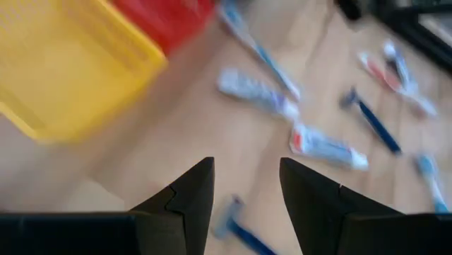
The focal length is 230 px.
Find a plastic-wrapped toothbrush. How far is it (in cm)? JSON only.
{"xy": [386, 77], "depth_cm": 40.3}
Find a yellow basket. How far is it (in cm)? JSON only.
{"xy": [80, 61], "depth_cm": 23.0}
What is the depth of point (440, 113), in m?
0.42
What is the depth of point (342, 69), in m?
0.37
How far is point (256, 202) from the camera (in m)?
0.24
